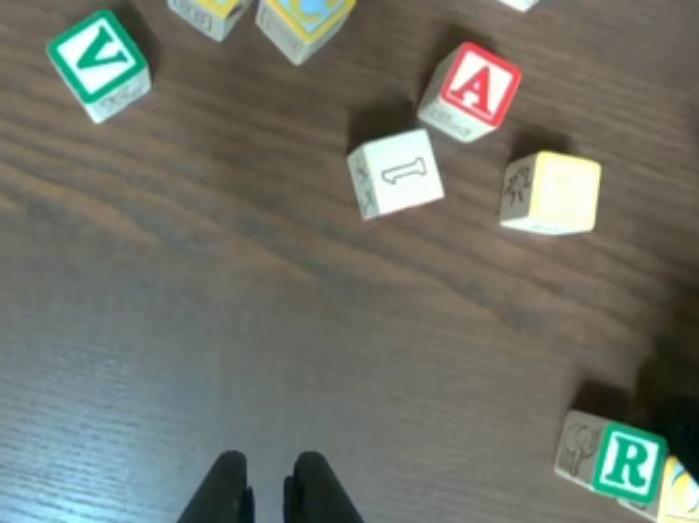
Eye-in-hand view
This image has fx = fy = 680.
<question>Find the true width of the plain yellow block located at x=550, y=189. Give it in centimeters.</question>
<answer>approximately 4.1 centimeters</answer>
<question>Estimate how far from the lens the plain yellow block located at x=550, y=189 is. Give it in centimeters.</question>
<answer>approximately 28.7 centimeters</answer>
